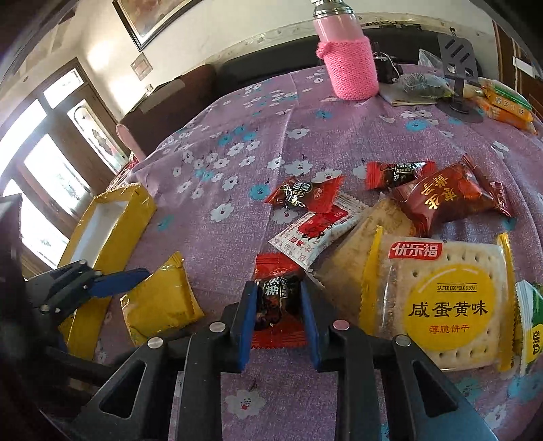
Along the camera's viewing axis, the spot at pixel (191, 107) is 1273 millimeters out.
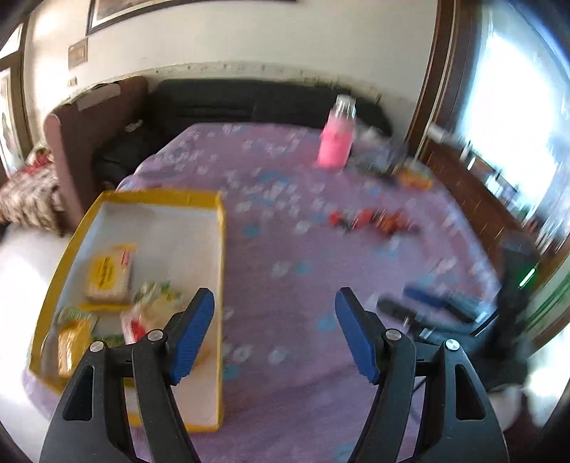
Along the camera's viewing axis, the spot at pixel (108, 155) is 979 millimeters out.
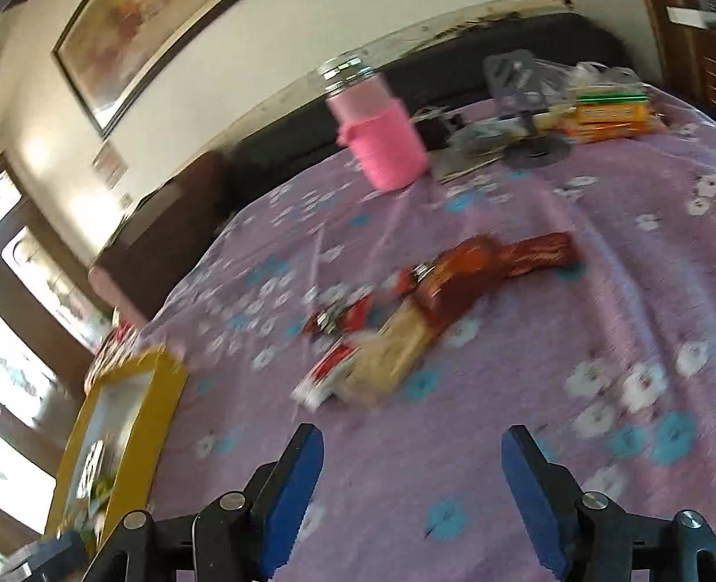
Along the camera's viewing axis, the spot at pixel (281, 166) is 1621 millimeters out.
